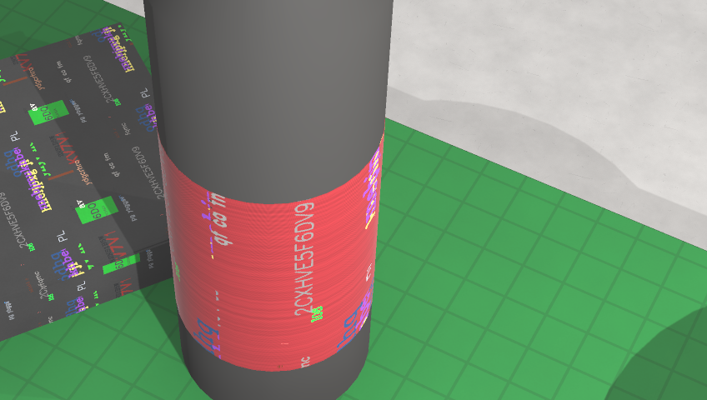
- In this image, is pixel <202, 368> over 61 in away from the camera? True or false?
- false
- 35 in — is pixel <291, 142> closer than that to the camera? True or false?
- true
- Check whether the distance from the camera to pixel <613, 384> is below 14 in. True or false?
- false
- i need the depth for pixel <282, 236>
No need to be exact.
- It's about 22 in away.
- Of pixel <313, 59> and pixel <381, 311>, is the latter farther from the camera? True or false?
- true
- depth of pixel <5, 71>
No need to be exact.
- It's about 30 in away.
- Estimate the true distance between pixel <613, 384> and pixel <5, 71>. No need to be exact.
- The distance is about 13 in.
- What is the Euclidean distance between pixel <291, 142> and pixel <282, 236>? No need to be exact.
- Estimated: 2 in.
